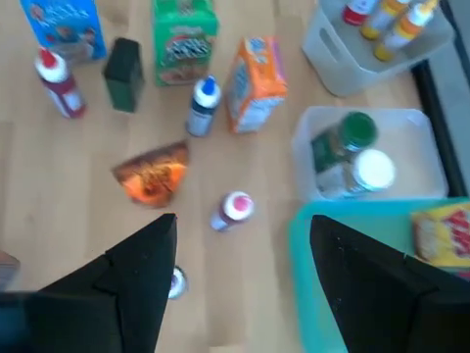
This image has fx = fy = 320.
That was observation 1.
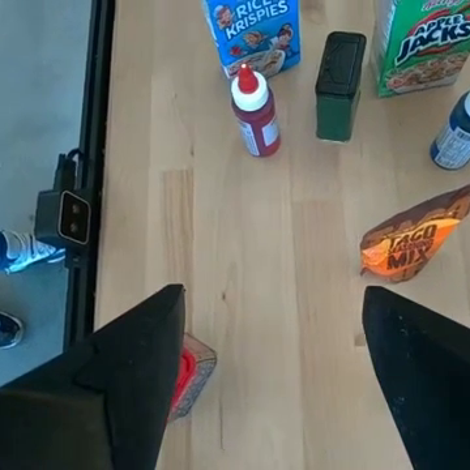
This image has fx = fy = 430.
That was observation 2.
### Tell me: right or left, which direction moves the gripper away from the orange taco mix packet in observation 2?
Left

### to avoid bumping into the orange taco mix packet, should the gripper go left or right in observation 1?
Right

